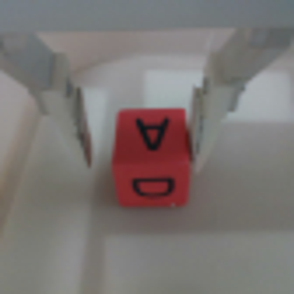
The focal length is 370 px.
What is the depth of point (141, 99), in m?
0.243
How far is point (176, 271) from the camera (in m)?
0.167
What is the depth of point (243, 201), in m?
0.191
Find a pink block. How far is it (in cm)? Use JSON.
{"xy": [155, 159], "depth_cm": 16.6}
